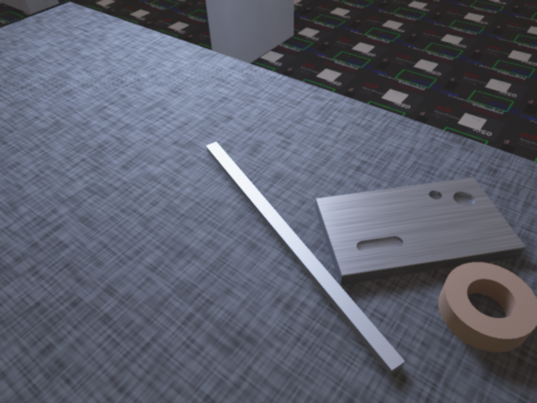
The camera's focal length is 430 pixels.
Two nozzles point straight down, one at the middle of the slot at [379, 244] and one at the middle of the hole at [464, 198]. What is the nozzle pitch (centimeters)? 9.6
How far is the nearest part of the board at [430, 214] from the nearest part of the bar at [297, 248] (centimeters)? 0.5
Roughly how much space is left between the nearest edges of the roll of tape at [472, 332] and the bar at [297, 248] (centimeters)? 4.7
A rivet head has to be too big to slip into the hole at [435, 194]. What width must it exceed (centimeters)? 1.2
